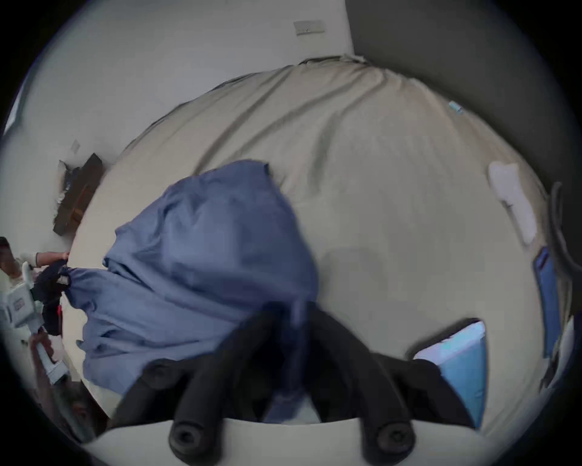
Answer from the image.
I'd like to know which is nearer the camera: the surface at x=386, y=182 or the surface at x=284, y=105. Tell me briefly.
The surface at x=386, y=182.
Which one is more distant from the lens: the surface at x=261, y=264 or the surface at x=296, y=89? Tell me briefly.
The surface at x=296, y=89, I'd say.
How far away does the surface at x=418, y=305 sit from the point where this was shot (cm)? Tell me briefly.
Approximately 10.3 cm.
Which of the surface at x=403, y=231 or the surface at x=262, y=333 is the shorter distance from the camera? Tell me briefly.
The surface at x=262, y=333, it seems.
